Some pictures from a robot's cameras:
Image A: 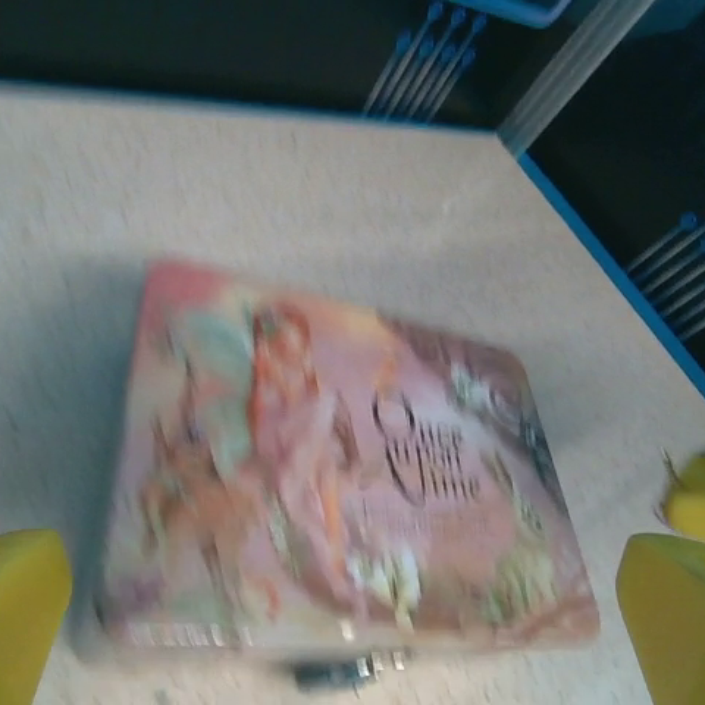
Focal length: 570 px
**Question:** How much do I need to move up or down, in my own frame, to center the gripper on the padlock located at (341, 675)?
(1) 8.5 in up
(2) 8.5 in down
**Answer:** (2) 8.5 in down

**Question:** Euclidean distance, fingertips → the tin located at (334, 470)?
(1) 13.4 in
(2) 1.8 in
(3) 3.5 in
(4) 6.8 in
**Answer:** (4) 6.8 in

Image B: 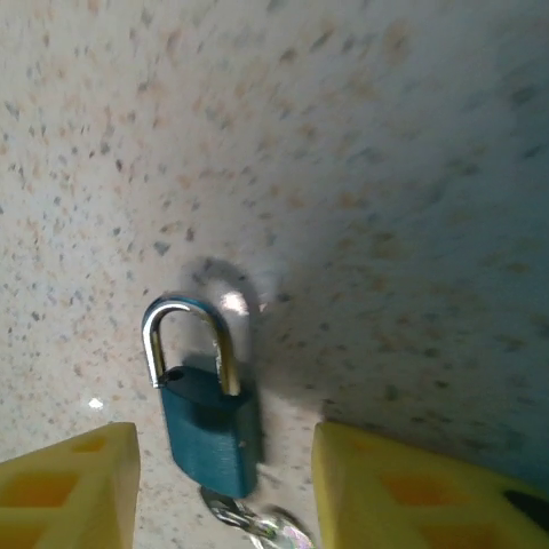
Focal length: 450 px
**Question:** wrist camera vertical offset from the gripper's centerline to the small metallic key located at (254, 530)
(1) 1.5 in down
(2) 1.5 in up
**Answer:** (1) 1.5 in down

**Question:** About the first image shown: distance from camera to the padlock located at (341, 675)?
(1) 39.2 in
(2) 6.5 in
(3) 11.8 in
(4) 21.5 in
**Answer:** (3) 11.8 in

